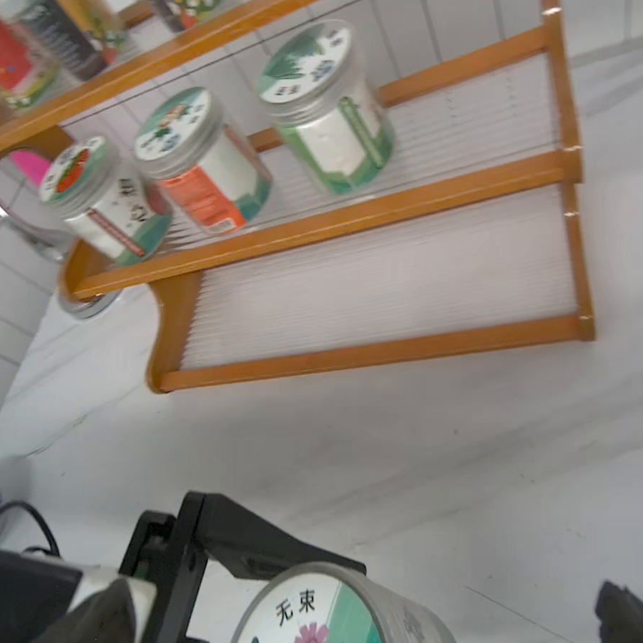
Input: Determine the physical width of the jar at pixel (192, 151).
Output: about 7.4 centimetres
